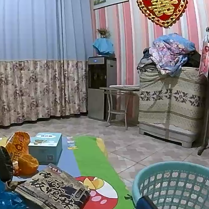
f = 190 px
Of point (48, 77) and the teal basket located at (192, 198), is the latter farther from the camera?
No
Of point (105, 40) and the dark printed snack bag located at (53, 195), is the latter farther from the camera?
No
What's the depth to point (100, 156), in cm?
Point (100, 156) sits about 49.1 centimetres away.
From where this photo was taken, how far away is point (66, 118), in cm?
Approximately 308.9 centimetres.
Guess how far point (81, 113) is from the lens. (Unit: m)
3.371 metres from the camera.
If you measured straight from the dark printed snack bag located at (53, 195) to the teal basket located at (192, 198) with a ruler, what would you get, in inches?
It's about 13.8 inches.
